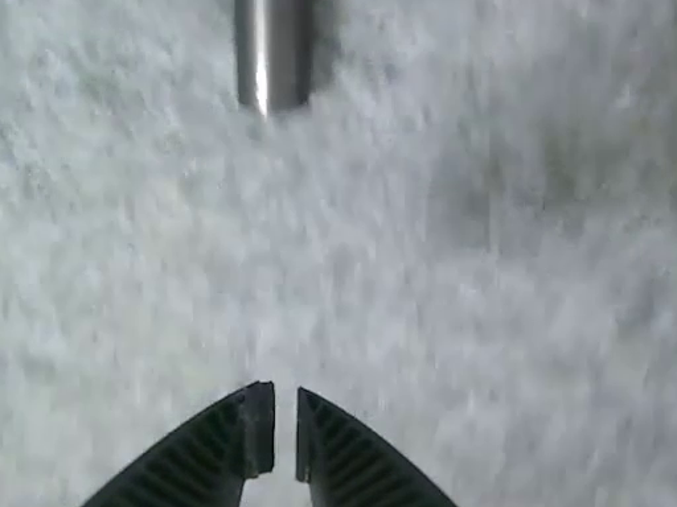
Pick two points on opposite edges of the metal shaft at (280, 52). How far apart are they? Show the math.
Actual size ≈ 1.9 cm
Endpoints: (234, 52), (312, 52)
Apparent size = 312 - 234 = 78 px
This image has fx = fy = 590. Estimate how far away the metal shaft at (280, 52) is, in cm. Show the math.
Depth = focal length · actual size / apparent size = 590 · 1.9 / 78 = 14.4 cm
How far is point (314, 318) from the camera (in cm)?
18.8
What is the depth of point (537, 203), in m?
0.165
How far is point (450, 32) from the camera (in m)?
0.143
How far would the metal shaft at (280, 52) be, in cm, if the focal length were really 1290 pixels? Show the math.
Depth = focal length · actual size / apparent size = 1290 · 1.9 / 78 = 31.4 cm
